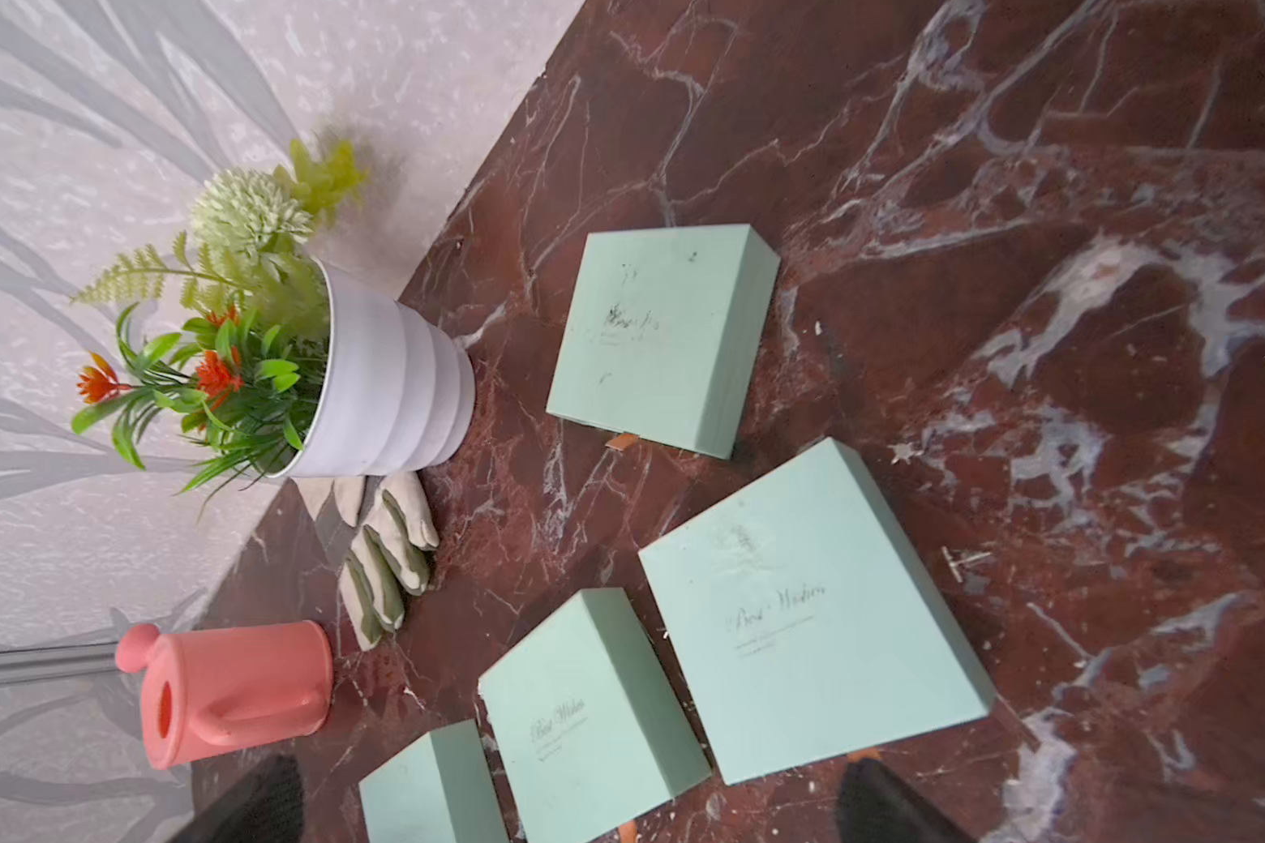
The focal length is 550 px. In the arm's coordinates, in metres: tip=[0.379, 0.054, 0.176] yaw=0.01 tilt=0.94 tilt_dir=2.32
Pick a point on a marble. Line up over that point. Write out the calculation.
Marble: at (1044, 179)
Where the gripper would land: (827, 677)
Offset right in the picture ≈ 0.075 m
Offset up in the picture ≈ 0.162 m
Picture right, in the arm's axes = (cos(yaw), sin(yaw)) = (cos(0.01), sin(0.01)) = (1.000, 0.010)
Picture up, in the arm's axes = (-sin(yaw), cos(yaw)) = (-0.010, 1.000)
Move = offset right · picture right + offset up · picture up = 0.075 · (1.000, 0.010) + 0.162 · (-0.010, 1.000) = (0.073, 0.163) m
New position = tip + move = (0.379, 0.054) + (0.073, 0.163) = (0.452, 0.217) m
Distance to move = √(0.073² + 0.163²) = 0.179 m
Lined up to begin with (within 0.02 m)? 0.179 ≥ 0.02, so no
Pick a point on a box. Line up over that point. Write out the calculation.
Box: at (671, 301)
Where the gripper would land: (827, 677)
Offset right in the picture ≈ -0.055 m
Offset up in the picture ≈ 0.148 m
Picture right, in the arm's axes = (cos(yaw), sin(yaw)) = (cos(0.01), sin(0.01)) = (1.000, 0.010)
Picture up, in the arm's axes = (-sin(yaw), cos(yaw)) = (-0.010, 1.000)
Move = offset right · picture right + offset up · picture up = -0.055 · (1.000, 0.010) + 0.148 · (-0.010, 1.000) = (-0.056, 0.147) m
New position = tip + move = (0.379, 0.054) + (-0.056, 0.147) = (0.323, 0.201) m
Distance to move = √((-0.056)² + 0.147²) = 0.157 m
Lined up to begin with (within 0.02 m)? 0.157 ≥ 0.02, so no
